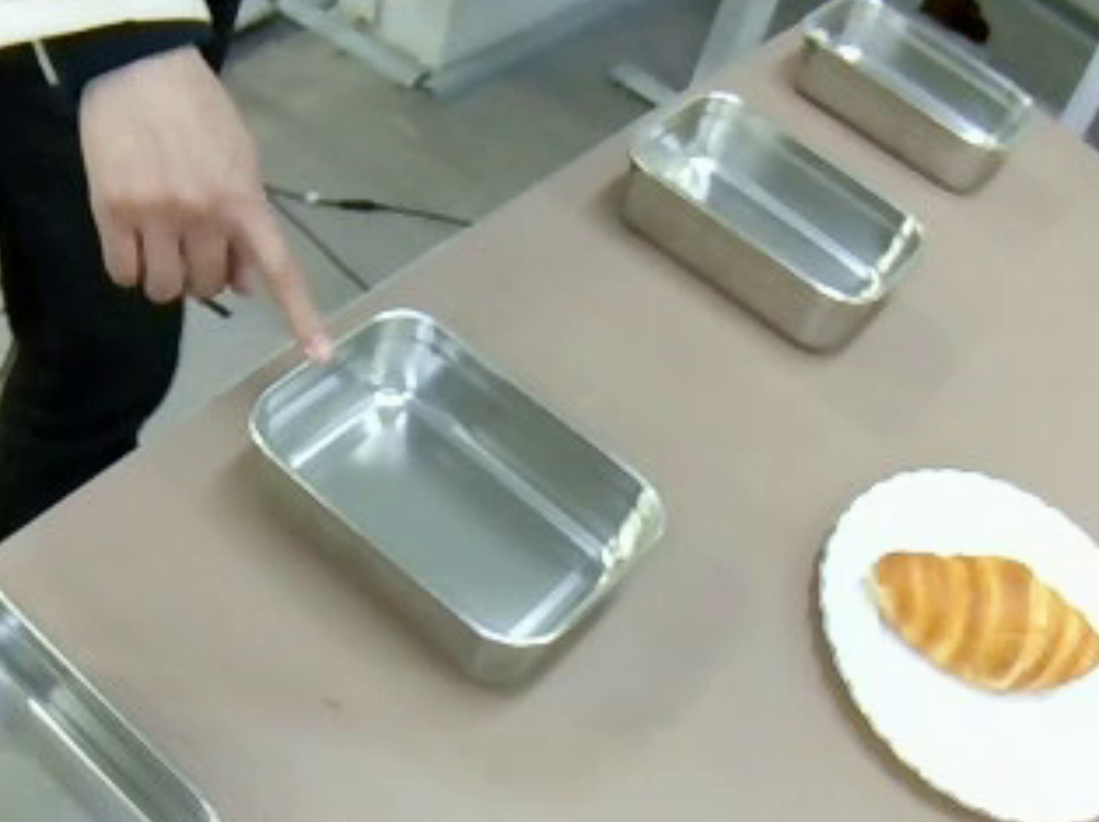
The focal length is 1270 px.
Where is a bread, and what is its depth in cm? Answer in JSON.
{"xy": [985, 620], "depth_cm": 60.7}
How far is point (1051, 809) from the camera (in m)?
0.58
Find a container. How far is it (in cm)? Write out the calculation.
Location: (460, 491)
Endpoints: (328, 362), (595, 615)
Span in pixels = √((595 - 328)² + (615 - 362)²) = 368 px
Real span ≈ 18.3 cm
Distance = focal length · real span / span in pixels = 1270 · 18.3 / 368 = 63.2 cm
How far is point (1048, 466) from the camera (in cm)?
73.2
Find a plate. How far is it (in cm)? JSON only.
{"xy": [1006, 760], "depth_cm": 59.4}
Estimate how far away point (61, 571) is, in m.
0.59
